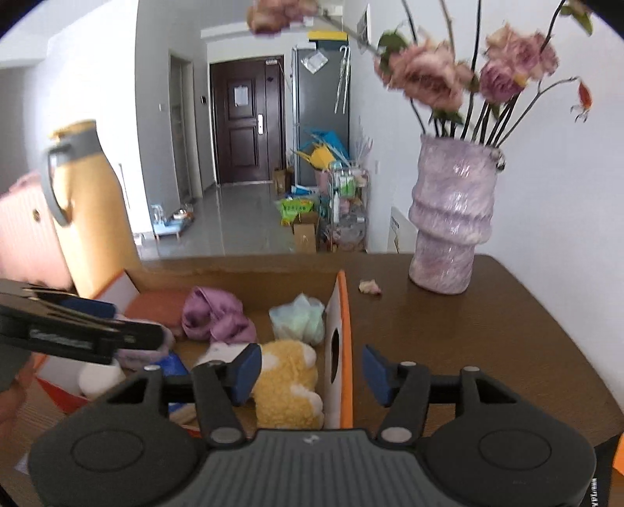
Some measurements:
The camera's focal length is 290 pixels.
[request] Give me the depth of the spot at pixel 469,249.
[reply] 40.3 centimeters.
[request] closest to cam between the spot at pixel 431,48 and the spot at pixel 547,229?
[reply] Pretty sure it's the spot at pixel 431,48.
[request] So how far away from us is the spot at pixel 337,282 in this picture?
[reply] Roughly 35.3 centimeters.
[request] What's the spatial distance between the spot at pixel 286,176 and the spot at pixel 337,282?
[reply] I get 374.5 centimeters.
